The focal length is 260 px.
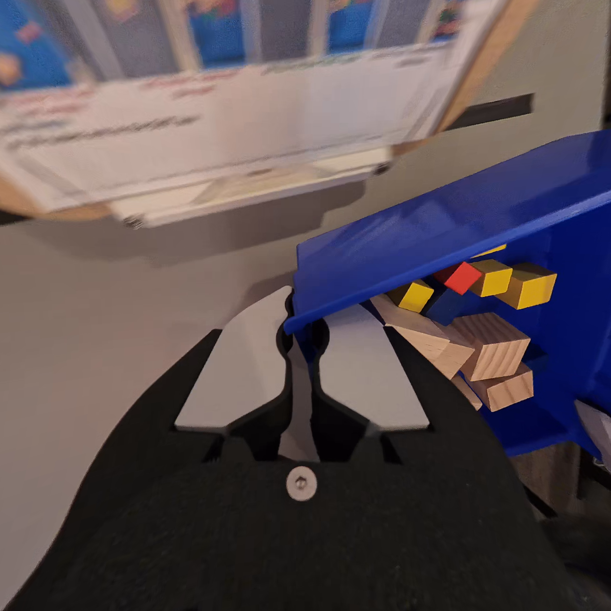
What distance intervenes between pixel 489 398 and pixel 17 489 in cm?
55.6

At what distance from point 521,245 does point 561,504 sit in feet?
8.942

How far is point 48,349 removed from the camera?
302 millimetres

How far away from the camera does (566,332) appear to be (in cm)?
21.1

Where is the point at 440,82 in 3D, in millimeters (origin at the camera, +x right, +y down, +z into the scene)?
(92, -151, 174)

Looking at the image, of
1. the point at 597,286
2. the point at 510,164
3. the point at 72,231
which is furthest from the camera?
the point at 72,231

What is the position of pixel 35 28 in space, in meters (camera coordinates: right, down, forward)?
(-0.104, -0.106, 0.098)

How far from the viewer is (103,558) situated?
4.0 centimetres

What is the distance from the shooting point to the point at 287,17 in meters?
0.118

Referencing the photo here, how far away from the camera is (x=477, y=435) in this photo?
0.200ft

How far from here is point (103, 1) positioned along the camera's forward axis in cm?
9.7

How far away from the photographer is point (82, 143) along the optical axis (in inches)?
5.43

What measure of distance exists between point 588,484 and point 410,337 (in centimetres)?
271.9

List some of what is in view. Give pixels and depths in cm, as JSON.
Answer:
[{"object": "blurred printed board", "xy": [214, 109], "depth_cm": 14.4}, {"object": "blue box", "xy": [430, 238], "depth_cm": 10.4}, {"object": "red cube", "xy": [462, 277], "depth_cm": 18.1}]

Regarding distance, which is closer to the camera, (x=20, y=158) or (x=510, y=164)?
(x=20, y=158)

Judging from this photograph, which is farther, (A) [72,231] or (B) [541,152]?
(A) [72,231]

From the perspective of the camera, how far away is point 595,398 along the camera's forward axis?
21.7 cm

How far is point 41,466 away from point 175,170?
41.9 centimetres
